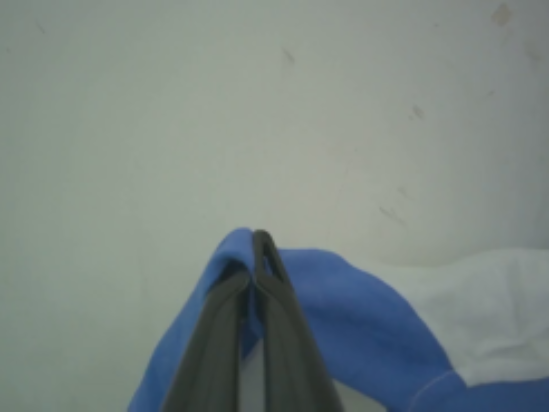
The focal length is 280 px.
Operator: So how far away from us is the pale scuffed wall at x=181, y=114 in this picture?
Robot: 6.9 in
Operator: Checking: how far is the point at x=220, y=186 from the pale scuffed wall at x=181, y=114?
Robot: 2.1 in
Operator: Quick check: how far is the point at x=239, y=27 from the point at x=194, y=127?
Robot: 2.9 in
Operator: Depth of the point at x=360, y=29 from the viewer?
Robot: 7.7 in
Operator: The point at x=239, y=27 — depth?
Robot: 7.1 in
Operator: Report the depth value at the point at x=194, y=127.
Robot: 7.0 in
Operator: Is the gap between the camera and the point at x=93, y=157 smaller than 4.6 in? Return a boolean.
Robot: false
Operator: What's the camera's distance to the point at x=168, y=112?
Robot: 6.9 in
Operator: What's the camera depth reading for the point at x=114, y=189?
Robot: 6.6 in
